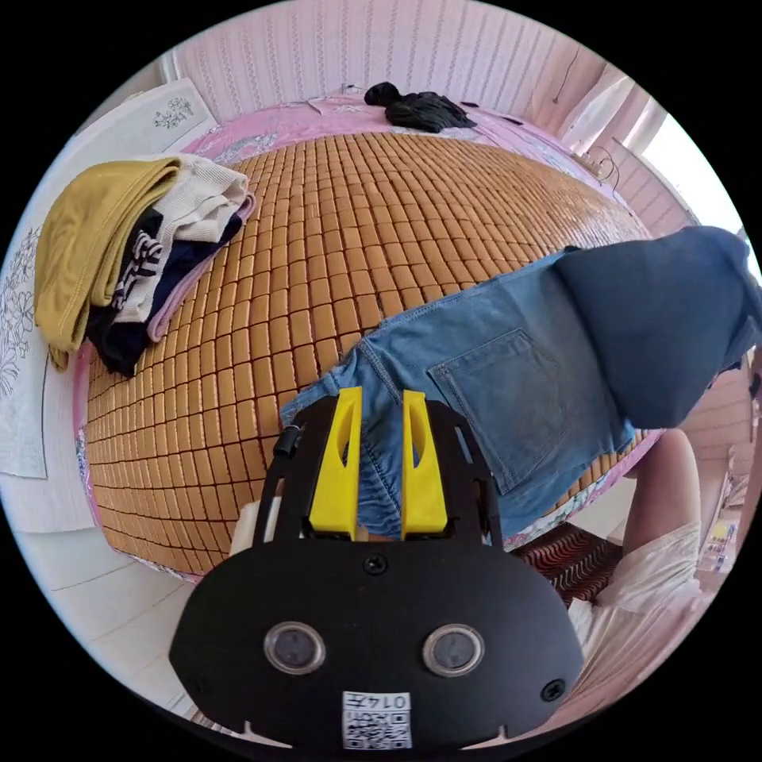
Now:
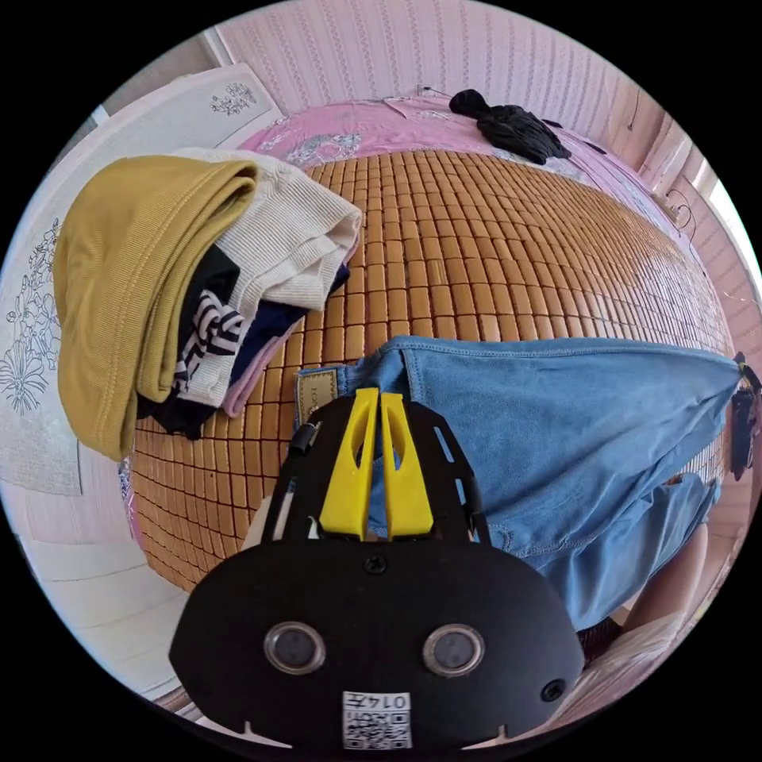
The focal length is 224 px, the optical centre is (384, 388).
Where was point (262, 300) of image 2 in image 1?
[176, 237]
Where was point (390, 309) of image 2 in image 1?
[275, 241]
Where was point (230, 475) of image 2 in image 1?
[153, 399]
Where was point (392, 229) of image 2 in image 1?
[284, 193]
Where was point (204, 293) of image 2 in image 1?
[140, 231]
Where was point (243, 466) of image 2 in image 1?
[162, 385]
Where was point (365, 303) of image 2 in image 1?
[257, 242]
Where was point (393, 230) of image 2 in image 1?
[284, 193]
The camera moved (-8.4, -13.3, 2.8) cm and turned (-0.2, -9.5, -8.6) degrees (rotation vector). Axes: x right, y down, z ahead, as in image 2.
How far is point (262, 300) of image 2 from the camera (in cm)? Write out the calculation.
Match in image 1: (176, 237)
Lens distortion: too large to triangulate
Depth ≈ 16.6 cm
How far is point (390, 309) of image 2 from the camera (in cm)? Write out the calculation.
Match in image 1: (275, 241)
Lens distortion: too large to triangulate
Depth ≈ 23.8 cm
